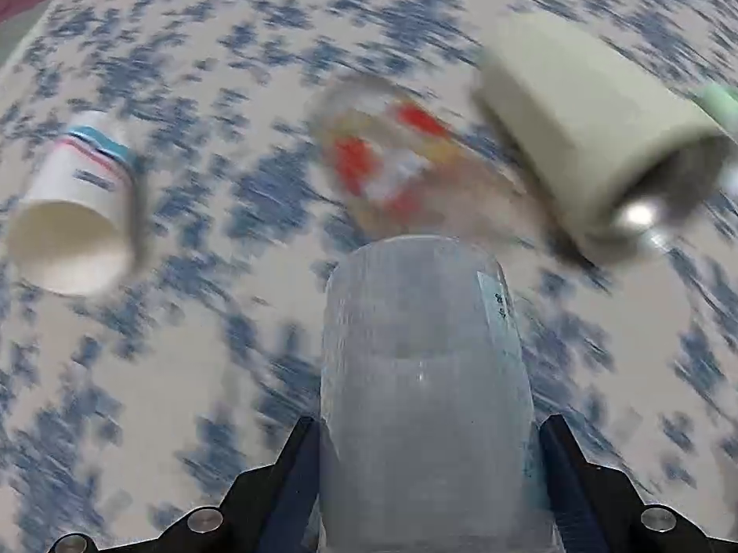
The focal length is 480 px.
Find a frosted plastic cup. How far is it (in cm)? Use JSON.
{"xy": [432, 467], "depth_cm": 9.8}
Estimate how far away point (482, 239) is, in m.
0.240
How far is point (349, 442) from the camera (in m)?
0.103
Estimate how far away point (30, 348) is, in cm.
19.1
